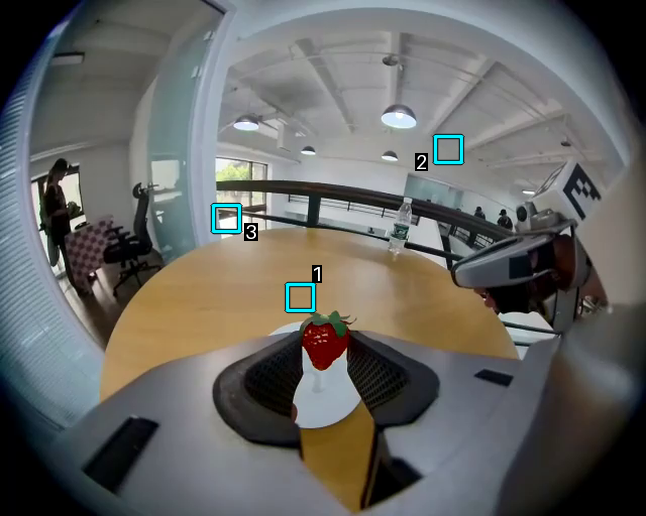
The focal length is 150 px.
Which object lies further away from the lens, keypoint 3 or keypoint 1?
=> keypoint 3
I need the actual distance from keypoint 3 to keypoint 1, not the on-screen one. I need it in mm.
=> 5266
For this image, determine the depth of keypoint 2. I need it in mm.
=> 4006
